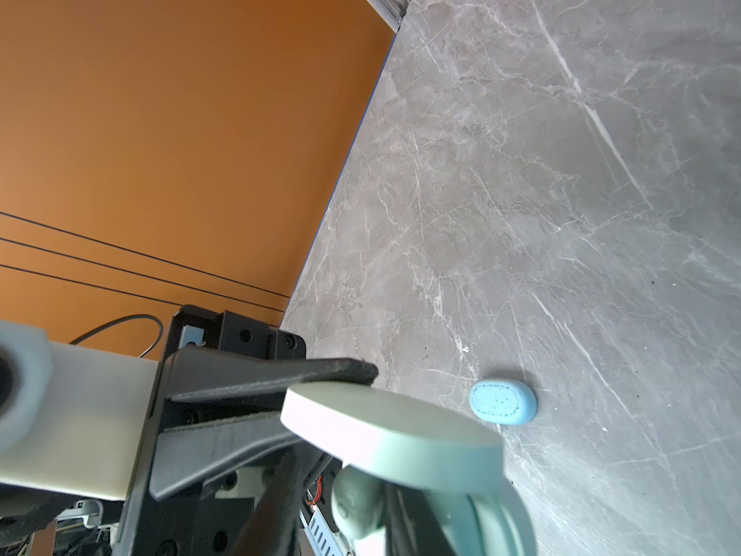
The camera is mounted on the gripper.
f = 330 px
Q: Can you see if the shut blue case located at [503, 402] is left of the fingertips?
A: No.
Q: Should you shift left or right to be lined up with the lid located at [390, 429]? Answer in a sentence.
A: To bring the tool in line with the lid located at [390, 429], nudge it right.
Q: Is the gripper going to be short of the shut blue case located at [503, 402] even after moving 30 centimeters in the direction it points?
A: No.
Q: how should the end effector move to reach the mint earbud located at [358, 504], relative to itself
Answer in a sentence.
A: In gripper coordinates, the offset from the fingertips to the mint earbud located at [358, 504] is 0.6 centimeters right, 0.6 centimeters down and 0.6 centimeters back.
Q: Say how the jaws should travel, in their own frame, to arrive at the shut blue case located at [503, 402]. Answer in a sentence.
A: In the gripper's own frame, the offset from the fingertips to the shut blue case located at [503, 402] is 15.6 centimeters right, 14.6 centimeters down and 16.5 centimeters forward.
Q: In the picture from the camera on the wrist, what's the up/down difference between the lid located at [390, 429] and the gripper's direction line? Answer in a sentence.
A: In the wrist view, the vertical jog that puts the tool tip in line with the lid located at [390, 429] is 3.6 centimeters up.
